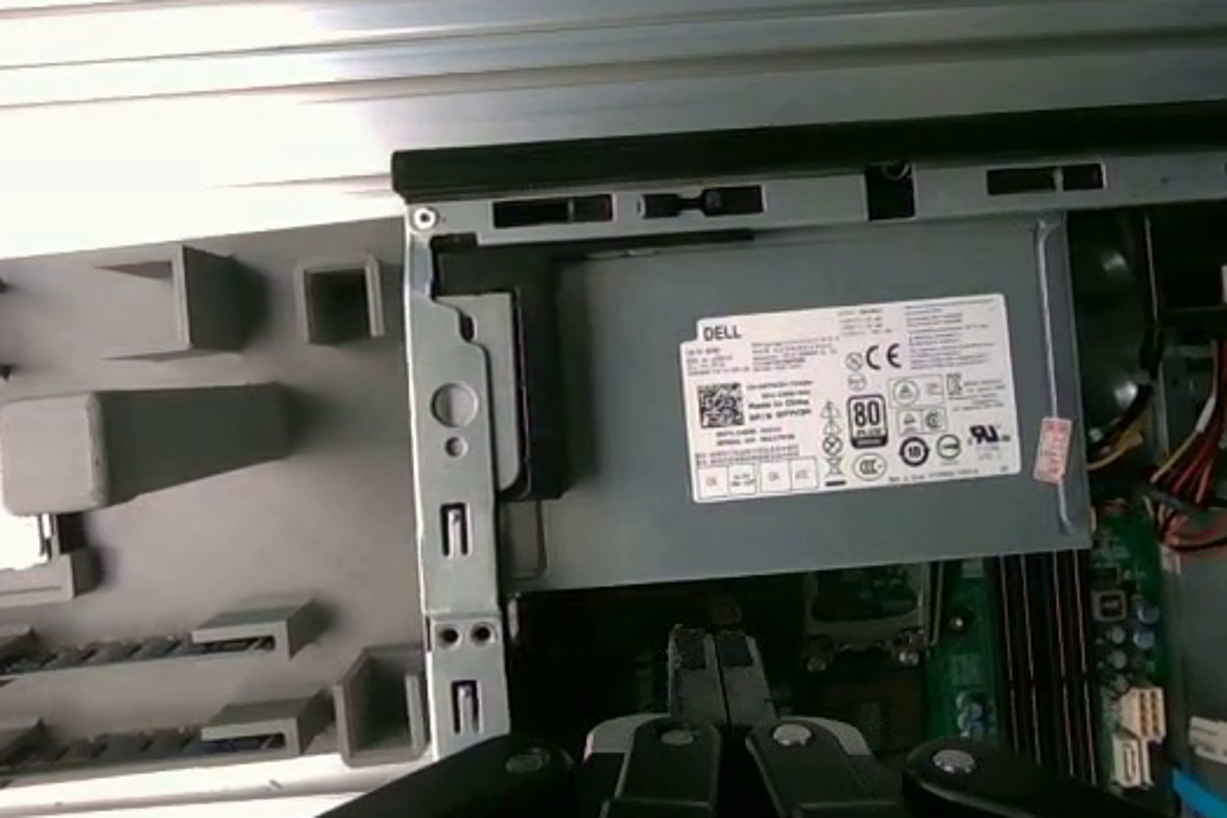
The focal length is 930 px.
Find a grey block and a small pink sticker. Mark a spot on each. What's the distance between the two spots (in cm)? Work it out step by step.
Grey block: at (82, 452), depth ≈ 22.6 cm
Small pink sticker: at (1055, 440), depth ≈ 21.6 cm
Offset in the image plane ≈ 23.5 cm
Depth offset = 22.6 - 21.6 = 1.0 cm
Total distance = √(offset in the image plane² + depth offset²) = √(23.5² + 1.0²) = 23.5 cm
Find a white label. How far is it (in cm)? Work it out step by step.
Position in the image: (889, 393)
Edges: (685, 413), (1014, 383)
Apparent size = √((1014 - 685)² + (413 - 383)²) = 330 px
Physical size ≈ 7.8 cm
Distance = focal length × physical size / apparent size = 930 × 7.8 / 330 = 22.0 cm
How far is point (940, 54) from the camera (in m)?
0.382
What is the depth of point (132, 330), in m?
0.365
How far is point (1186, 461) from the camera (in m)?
0.318
